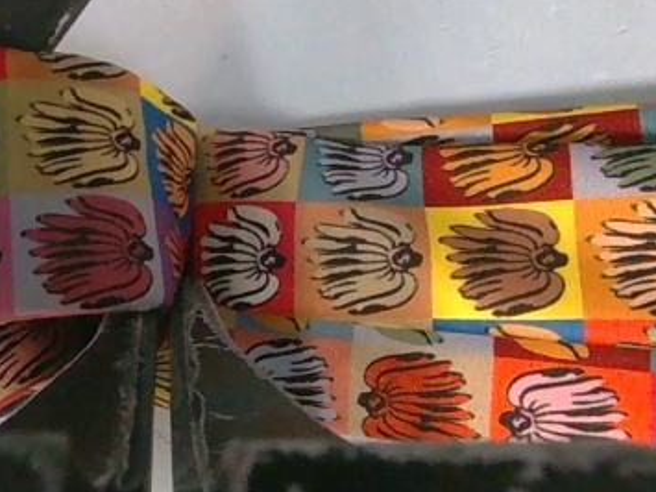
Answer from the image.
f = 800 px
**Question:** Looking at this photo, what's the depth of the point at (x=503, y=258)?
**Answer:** Around 135 millimetres

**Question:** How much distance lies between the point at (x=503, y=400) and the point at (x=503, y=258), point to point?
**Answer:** Around 23 millimetres

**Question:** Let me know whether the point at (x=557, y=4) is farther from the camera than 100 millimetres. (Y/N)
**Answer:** Y

